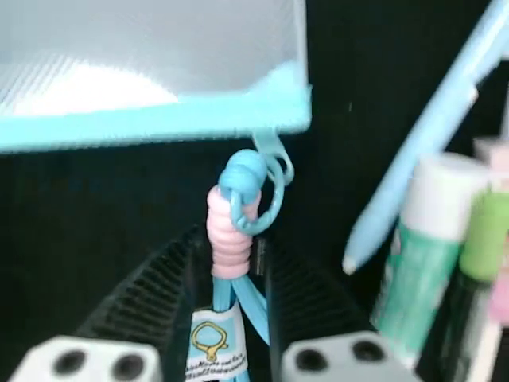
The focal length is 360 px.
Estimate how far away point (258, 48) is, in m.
0.119
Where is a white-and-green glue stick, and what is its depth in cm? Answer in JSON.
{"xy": [433, 239], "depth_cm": 11.2}
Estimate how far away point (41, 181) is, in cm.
13.3
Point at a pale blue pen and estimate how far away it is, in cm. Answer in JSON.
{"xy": [429, 135], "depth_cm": 11.8}
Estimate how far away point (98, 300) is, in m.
0.146
